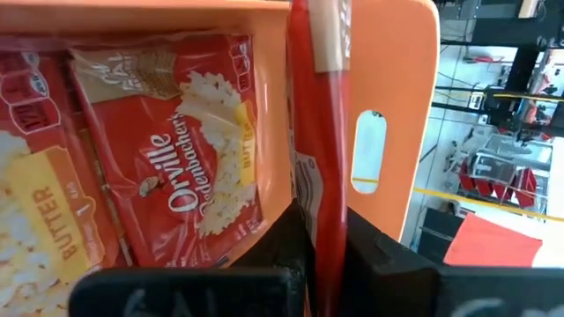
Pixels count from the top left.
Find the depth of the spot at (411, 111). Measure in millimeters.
162
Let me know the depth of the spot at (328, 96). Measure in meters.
0.063
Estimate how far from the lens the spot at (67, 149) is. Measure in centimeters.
11.5
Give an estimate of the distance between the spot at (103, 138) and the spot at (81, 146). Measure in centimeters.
0.9
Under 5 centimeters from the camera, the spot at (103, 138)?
no
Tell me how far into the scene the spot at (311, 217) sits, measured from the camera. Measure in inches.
2.9
